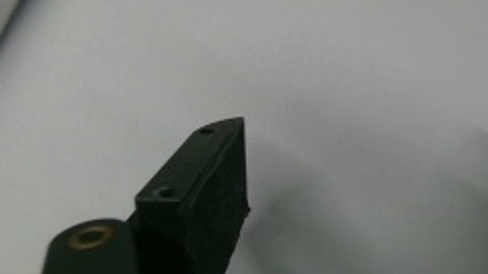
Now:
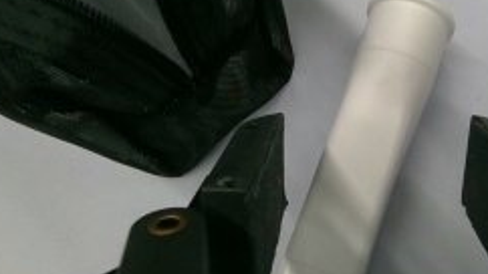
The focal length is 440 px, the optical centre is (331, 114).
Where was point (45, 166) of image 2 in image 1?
out of view
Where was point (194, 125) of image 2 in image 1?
out of view
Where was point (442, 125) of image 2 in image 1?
[49, 17]
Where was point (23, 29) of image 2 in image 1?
out of view
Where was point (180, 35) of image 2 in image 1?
out of view
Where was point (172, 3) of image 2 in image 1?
out of view
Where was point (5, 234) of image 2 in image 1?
out of view
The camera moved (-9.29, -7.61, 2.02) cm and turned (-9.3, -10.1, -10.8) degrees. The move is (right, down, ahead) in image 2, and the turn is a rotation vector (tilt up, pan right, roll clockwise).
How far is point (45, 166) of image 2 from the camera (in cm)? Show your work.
In image 1: out of view, so can't triangulate
Depth by eye: about 14.4 cm
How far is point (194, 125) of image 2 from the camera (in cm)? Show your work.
In image 1: out of view, so can't triangulate
Depth by eye: about 12.1 cm
